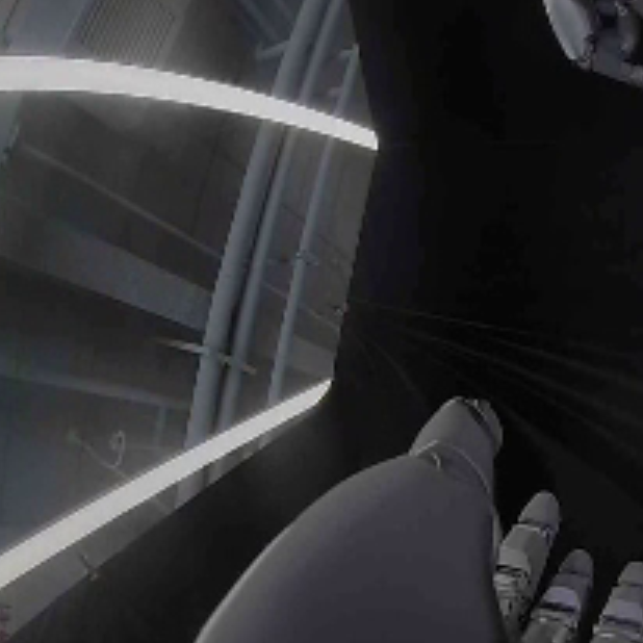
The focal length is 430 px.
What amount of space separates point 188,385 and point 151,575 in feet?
5.753

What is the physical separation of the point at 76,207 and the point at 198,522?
1.735 metres

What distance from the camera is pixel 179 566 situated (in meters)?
0.925

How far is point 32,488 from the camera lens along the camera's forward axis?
1.995 m

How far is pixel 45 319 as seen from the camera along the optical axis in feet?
6.485

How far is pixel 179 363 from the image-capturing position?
8.380 feet

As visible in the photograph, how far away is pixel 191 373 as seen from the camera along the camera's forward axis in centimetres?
260.5

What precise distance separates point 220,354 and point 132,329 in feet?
1.690

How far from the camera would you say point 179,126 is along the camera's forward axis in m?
2.529

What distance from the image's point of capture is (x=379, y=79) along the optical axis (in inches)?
69.76

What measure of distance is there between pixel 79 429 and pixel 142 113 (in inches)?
56.39

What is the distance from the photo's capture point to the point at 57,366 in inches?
80.76

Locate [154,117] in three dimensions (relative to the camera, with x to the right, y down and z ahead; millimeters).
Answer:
(-998, -977, 2407)

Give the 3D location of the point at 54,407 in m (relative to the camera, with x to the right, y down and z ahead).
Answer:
(-1.441, 0.298, 2.068)

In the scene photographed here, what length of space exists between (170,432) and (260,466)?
59.92 inches

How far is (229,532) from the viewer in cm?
102.5

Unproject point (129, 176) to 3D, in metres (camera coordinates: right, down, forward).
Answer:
(-1.104, -0.685, 2.349)
